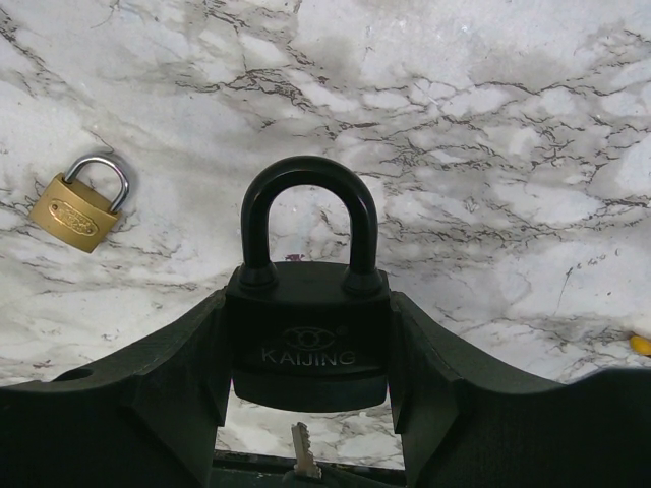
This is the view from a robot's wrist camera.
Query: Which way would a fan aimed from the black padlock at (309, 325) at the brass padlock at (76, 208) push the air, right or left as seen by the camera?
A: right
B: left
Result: B
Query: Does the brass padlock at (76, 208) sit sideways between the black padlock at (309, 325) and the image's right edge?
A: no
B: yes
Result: A
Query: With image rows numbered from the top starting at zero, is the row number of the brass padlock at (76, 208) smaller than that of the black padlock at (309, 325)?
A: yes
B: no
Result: A
